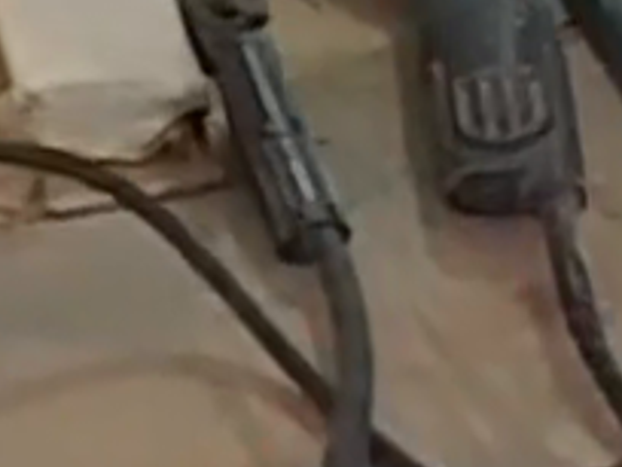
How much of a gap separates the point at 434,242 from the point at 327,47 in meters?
0.124

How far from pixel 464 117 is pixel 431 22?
0.144ft

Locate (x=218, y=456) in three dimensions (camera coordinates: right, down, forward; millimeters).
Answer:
(-35, 83, 799)

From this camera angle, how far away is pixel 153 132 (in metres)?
0.895

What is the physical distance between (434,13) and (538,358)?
0.507 feet

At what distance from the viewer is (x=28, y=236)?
0.878 m

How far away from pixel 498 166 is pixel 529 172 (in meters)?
0.014

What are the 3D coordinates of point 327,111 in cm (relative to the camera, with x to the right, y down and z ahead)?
(0.7, -5.3, 93.5)

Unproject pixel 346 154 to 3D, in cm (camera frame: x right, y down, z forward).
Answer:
(1.5, -3.4, 92.1)

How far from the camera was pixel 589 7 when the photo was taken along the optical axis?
0.970 meters

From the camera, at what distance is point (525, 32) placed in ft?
2.959

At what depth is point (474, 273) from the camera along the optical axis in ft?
2.872

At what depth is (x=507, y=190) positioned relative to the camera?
0.874m

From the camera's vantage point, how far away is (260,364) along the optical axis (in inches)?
32.74

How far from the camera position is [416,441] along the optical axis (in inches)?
31.29

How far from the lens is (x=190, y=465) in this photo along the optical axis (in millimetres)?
796

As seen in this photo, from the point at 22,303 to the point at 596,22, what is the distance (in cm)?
29.3
